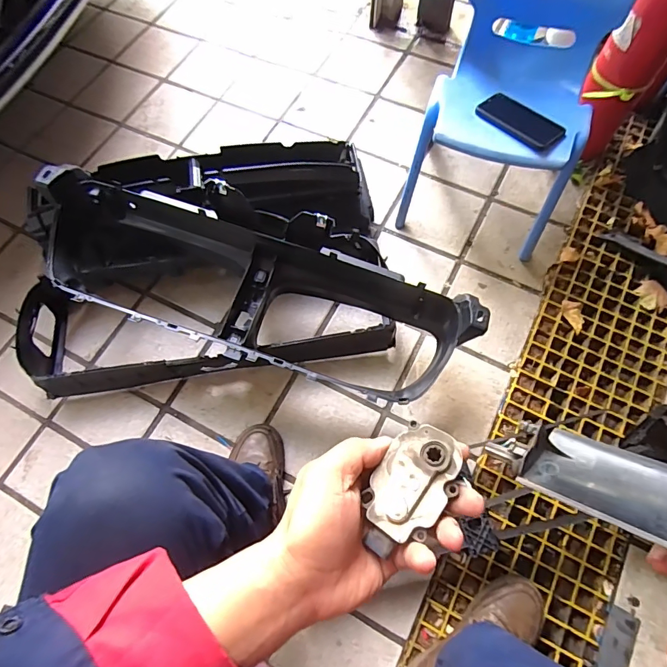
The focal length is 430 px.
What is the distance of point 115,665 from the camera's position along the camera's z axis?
0.774 feet

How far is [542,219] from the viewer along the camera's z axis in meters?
0.98

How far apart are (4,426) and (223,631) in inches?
36.88

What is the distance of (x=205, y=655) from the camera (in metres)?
0.25

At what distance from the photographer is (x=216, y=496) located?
0.41 m

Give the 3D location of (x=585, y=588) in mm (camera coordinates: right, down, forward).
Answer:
(473, 481, 799)

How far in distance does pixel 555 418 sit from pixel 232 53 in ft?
4.60

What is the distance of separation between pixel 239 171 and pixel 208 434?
56.0 cm

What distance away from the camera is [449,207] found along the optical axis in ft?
3.74

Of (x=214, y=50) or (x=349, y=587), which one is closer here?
(x=349, y=587)

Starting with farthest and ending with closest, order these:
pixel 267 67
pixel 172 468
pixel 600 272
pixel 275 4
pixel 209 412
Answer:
pixel 275 4 > pixel 267 67 > pixel 600 272 > pixel 209 412 > pixel 172 468

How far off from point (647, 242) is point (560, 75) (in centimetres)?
46.0

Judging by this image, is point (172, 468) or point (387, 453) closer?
point (387, 453)

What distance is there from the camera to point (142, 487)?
1.085 ft

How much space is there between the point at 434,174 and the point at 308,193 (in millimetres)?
413

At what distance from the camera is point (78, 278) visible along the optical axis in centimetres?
83.6

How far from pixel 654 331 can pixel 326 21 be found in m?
1.36

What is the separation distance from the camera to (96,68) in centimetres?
138.2

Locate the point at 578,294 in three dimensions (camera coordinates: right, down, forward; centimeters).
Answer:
(58.3, -9.2, 103.7)

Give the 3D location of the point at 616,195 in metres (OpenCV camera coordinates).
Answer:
(0.741, -0.361, 1.155)

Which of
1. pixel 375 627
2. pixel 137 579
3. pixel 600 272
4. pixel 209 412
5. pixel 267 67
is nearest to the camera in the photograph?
pixel 137 579

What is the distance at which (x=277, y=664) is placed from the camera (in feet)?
2.40

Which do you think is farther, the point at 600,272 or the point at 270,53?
the point at 270,53
